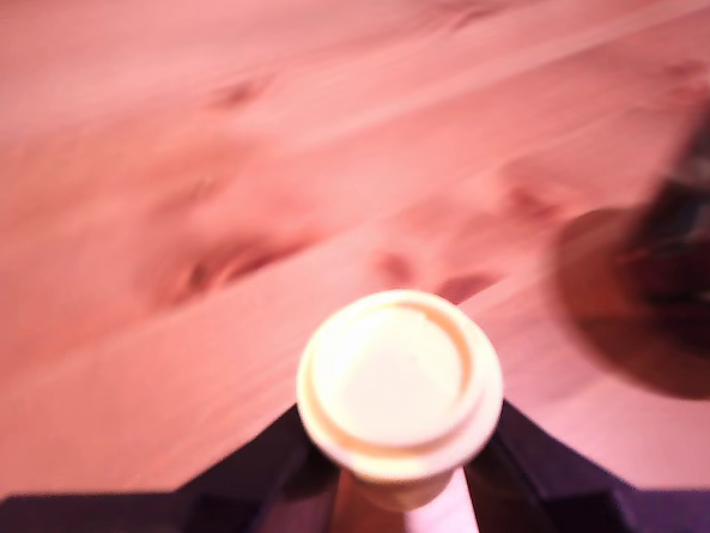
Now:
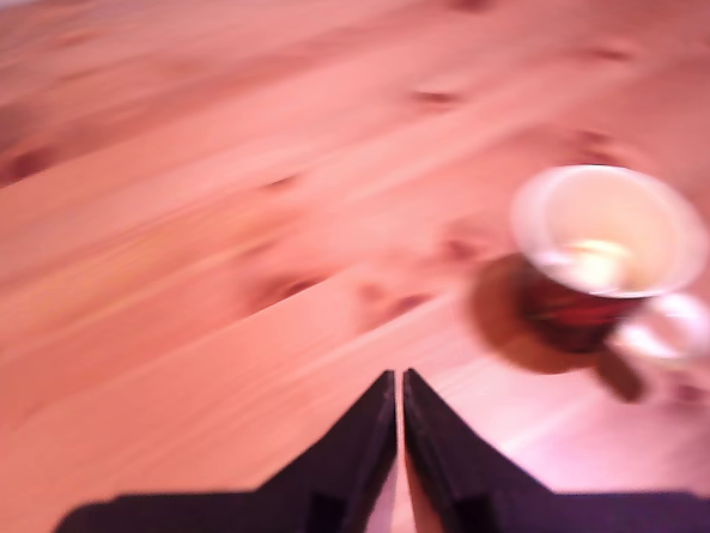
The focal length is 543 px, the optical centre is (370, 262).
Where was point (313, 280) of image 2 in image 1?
[294, 248]
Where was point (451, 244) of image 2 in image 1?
[518, 196]
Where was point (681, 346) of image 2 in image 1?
out of view
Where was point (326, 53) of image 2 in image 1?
out of view
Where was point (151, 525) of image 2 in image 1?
on the gripper
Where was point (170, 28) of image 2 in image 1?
out of view
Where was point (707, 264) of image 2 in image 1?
out of view
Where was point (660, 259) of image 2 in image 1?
out of view
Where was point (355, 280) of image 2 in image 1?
[367, 249]
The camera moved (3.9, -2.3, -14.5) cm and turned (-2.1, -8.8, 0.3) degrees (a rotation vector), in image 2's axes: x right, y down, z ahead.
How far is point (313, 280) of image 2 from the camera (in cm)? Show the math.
In image 1: (294, 248)
Lens distortion: small
With the camera's turn undone = (294, 248) rotated by (2.1, 8.8, -0.3) degrees = (378, 228)
Parallax in x = 378 - 313 = 65 px
Pixels from centre = 378 - 370 = 8 px
Depth = (focal length × move right - pixels from centre × move ahead) / parallax = (543 × 3.9 - 8 × (-14.5)) / 65 = (2117.7 - (-116)) / 65 = 2233.7 / 65 = 34.4 cm
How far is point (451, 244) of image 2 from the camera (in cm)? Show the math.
In image 1: (518, 196)
Lens distortion: small
With the camera's turn undone = (518, 196) rotated by (2.1, 8.8, -0.3) degrees = (613, 170)
Parallax in x = 613 - 451 = 162 px
Pixels from centre = 613 - 370 = 243 px
Depth = (focal length × move right - pixels from centre × move ahead) / parallax = (543 × 3.9 - 243 × (-14.5)) / 162 = (2117.7 - (-3523.5)) / 162 = 5641.2 / 162 = 34.8 cm
